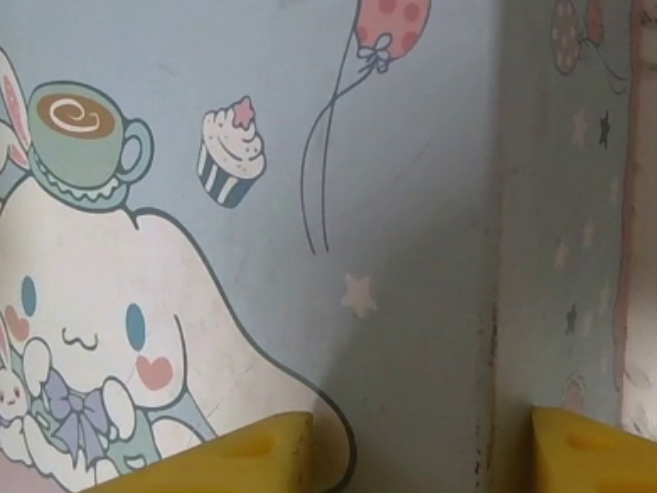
In this picture, how far from the camera is the surface at x=580, y=263? (Unit: mm)
104 mm
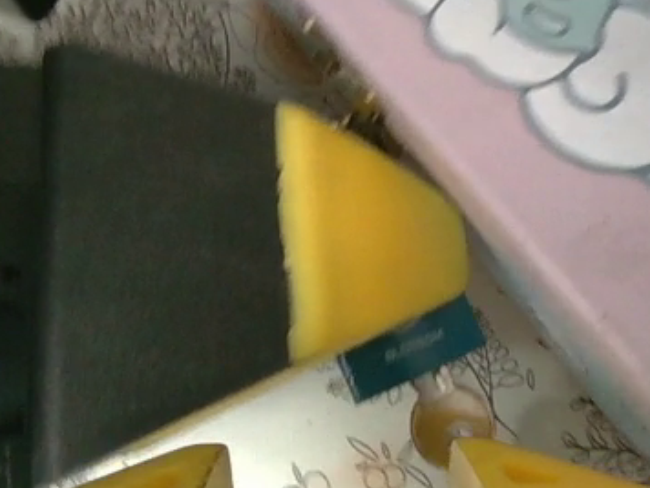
In this picture, how far from the camera is the surface at x=636, y=200? (Unit: mm)
81 mm
